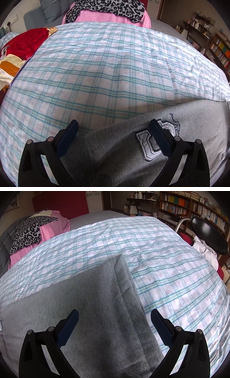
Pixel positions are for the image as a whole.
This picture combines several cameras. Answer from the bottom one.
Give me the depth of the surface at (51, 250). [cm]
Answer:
Roughly 26.0 cm
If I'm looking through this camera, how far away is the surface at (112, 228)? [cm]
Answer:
Roughly 28.5 cm
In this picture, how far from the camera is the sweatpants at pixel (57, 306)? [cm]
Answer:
Roughly 14.7 cm
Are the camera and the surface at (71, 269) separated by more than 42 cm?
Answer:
Nope
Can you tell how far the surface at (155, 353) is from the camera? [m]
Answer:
Roughly 0.077 m
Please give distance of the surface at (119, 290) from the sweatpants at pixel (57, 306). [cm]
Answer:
Roughly 12.6 cm
